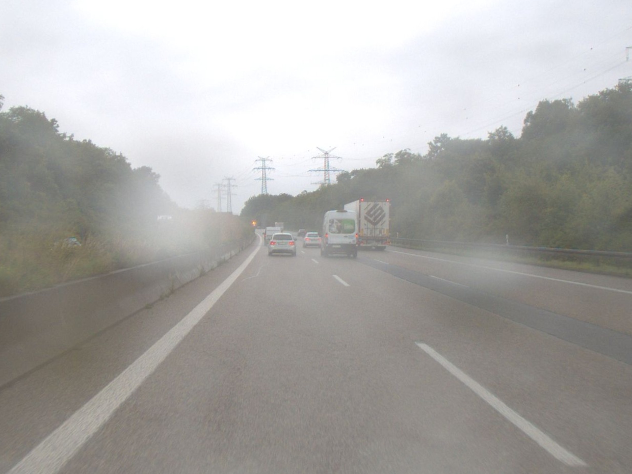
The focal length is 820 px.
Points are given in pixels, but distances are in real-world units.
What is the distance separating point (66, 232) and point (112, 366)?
4824 mm

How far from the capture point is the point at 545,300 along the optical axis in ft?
62.0

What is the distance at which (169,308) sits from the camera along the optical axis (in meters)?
16.3

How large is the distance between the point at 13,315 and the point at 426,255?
5891 centimetres

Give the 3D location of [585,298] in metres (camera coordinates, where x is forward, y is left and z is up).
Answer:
(19.66, -6.39, -1.38)

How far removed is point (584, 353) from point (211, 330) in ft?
17.8

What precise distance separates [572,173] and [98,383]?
166ft

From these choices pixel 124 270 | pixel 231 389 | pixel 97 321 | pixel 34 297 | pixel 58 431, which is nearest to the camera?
pixel 58 431

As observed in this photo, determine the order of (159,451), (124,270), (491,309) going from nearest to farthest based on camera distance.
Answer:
1. (159,451)
2. (124,270)
3. (491,309)

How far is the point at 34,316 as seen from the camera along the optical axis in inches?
369

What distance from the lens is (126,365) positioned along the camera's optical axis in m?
9.34

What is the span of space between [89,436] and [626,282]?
73.8 feet

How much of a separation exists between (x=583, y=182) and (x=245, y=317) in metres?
45.5

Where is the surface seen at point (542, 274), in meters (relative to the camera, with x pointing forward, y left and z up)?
(29.85, -8.18, -1.31)

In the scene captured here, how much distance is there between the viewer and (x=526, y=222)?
2190 inches

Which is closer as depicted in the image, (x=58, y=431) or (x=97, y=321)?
(x=58, y=431)

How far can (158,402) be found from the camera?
24.0 ft

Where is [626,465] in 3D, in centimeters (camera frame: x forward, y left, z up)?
(554, -207, -145)

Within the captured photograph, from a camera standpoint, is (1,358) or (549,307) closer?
(1,358)

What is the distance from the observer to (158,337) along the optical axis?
461 inches

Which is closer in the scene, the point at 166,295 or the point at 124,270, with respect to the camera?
the point at 124,270

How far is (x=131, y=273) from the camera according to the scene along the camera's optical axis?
15.7 metres

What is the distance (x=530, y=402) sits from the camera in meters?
7.60
